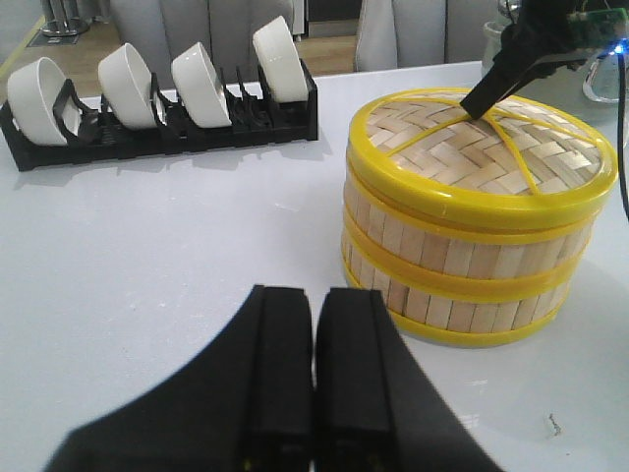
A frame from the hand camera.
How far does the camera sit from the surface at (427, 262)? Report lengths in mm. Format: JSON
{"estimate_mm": 373}
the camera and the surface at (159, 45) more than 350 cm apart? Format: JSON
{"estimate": false}
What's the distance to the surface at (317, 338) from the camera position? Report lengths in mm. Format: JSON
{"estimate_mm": 104}
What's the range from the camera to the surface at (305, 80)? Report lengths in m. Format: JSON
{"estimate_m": 0.65}
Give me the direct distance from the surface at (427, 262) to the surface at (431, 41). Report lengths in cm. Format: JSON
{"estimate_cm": 84}
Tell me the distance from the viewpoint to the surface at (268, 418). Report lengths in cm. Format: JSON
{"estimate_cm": 7}
